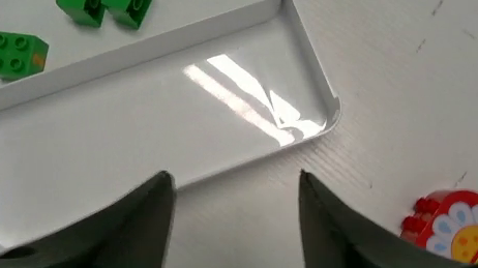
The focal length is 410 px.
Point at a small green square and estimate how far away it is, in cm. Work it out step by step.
Pixel: (19, 55)
Edge pixels: (12, 80), (22, 34)
Size in pixels = √((22 − 12)² + (80 − 34)²) = 47 px
True size ≈ 3.3 cm
Distance from the camera = focal length × true size ÷ size in pixels = 410 × 3.3 ÷ 47 = 28.8 cm
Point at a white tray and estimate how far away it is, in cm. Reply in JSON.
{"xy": [19, 172], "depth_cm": 29.5}
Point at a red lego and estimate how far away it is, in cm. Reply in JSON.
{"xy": [451, 224], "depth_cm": 25.5}
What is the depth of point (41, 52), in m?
0.30
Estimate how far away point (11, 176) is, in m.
0.30
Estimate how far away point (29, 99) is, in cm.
29.9
